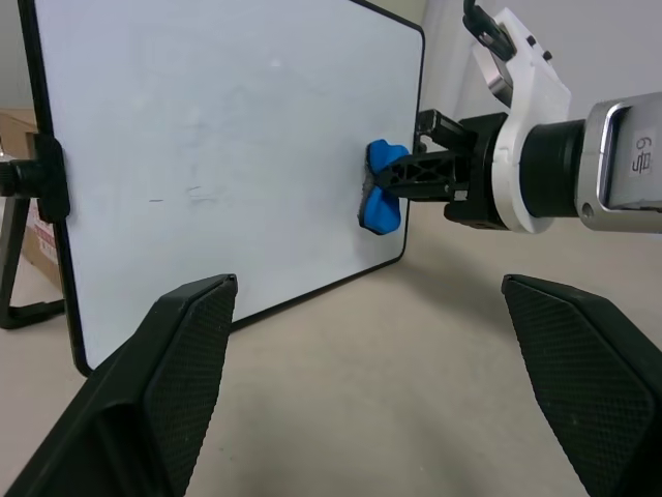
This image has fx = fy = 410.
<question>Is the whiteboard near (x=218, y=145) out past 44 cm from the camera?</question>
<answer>no</answer>
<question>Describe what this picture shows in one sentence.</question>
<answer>A robot arm holds a blue eraser against a black-framed whiteboard on a pale surface, with the dark jaws of another gripper in the foreground.</answer>
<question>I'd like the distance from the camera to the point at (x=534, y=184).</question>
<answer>approx. 19.4 cm</answer>
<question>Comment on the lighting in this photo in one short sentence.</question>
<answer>The scene is lit by soft, even light with only faint shadows.</answer>
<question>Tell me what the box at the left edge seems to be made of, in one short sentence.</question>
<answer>It seems to be made of brown cardboard.</answer>
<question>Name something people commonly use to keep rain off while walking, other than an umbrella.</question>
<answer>A raincoat</answer>
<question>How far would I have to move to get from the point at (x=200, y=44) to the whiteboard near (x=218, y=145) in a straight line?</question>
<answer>approx. 4.3 cm</answer>
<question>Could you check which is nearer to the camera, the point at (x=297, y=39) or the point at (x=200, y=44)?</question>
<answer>the point at (x=200, y=44)</answer>
